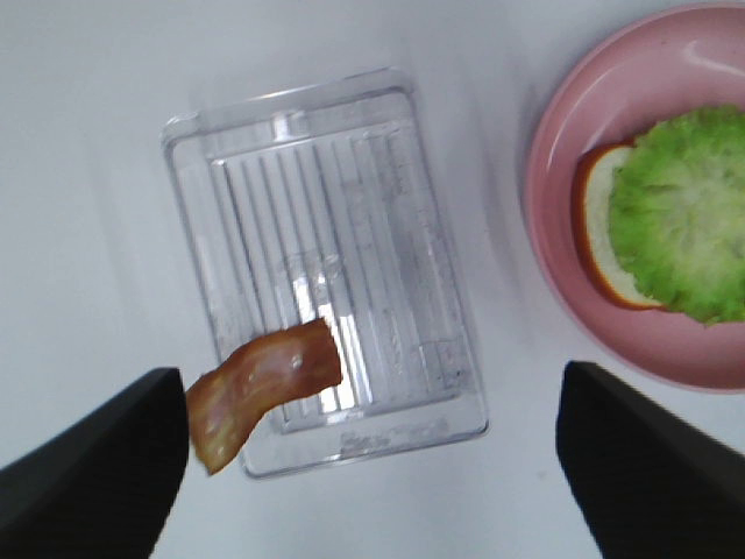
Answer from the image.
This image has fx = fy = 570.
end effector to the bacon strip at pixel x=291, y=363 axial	7.7in
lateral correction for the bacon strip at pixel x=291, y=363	left
